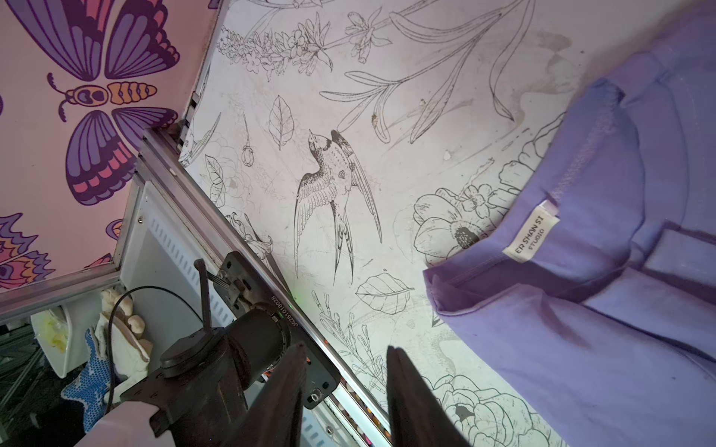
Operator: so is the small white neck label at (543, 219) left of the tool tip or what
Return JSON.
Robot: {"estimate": false}
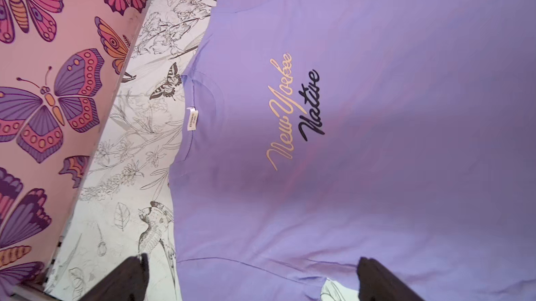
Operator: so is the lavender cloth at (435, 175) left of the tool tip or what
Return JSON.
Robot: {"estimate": false}
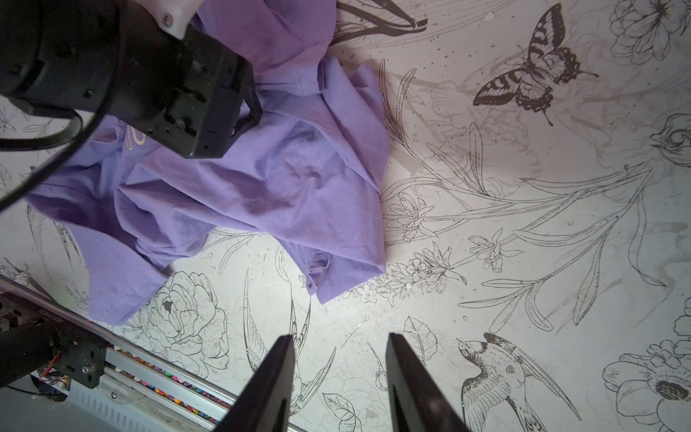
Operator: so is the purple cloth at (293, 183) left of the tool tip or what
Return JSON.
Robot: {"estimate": true}
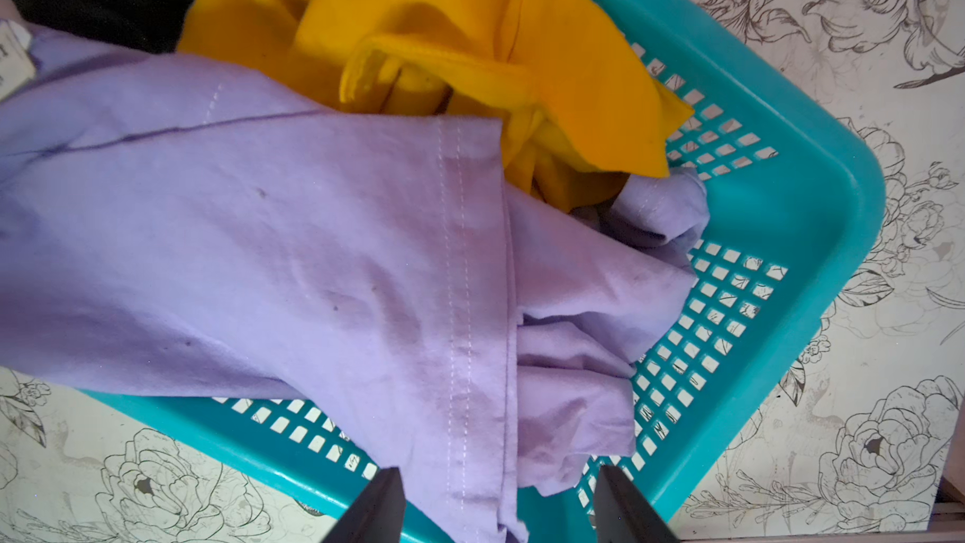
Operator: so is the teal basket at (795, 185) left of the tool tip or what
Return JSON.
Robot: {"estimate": false}
